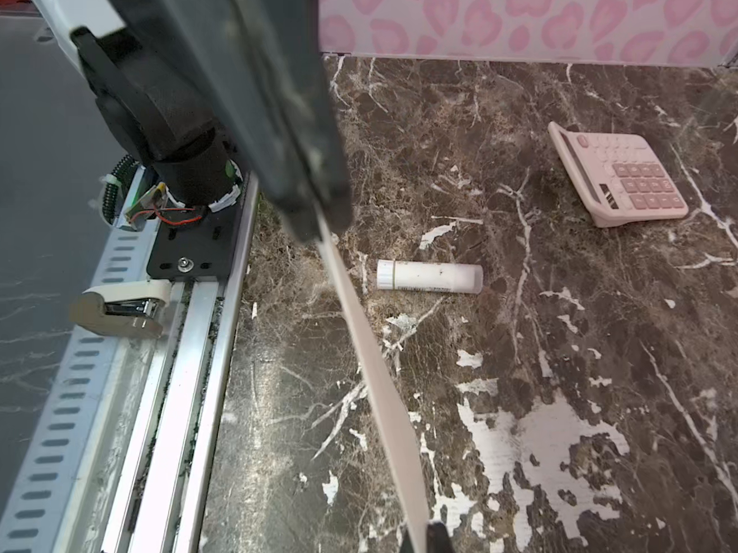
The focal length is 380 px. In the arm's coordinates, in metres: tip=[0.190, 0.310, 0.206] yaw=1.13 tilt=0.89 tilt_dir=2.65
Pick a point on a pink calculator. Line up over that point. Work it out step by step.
Pink calculator: at (625, 189)
Going straight down, the gripper lands at: (419, 515)
Offset right in the image ~ 0.237 m
Offset up in the image ~ 0.274 m
Image right, in the arm's axes = (cos(yaw), sin(yaw)) = (cos(1.13), sin(1.13)) = (0.427, 0.904)
Image up, in the arm's axes = (-sin(yaw), cos(yaw)) = (-0.904, 0.427)
Move = offset right * image right + offset up * image up = 0.237 * (0.427, 0.904) + 0.274 * (-0.904, 0.427) = (-0.146, 0.331) m
Target = tip + move = (0.190, 0.310) + (-0.146, 0.331) = (0.044, 0.641) m
Distance to move = sqrt((-0.146)**2 + 0.331**2) = 0.362 m
Lined up before moving (within 0.02 m)? 0.362 >= 0.02, so no
